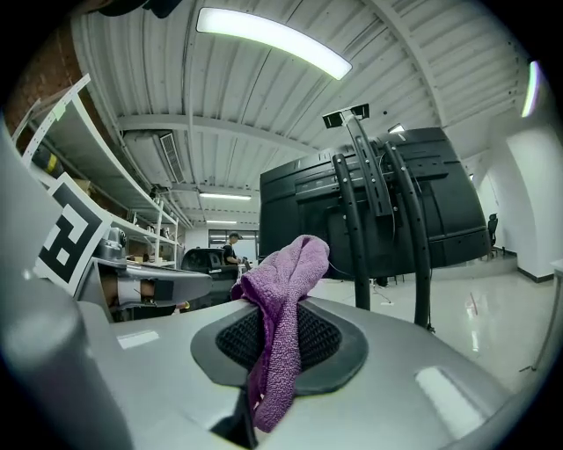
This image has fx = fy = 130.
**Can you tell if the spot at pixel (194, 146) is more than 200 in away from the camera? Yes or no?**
no

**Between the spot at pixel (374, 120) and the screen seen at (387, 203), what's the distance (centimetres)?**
208.3

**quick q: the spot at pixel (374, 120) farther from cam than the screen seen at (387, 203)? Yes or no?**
yes

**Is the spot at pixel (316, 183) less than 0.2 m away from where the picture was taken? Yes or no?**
no

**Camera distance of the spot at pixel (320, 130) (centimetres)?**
176.3

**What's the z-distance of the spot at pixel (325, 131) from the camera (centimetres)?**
177.4

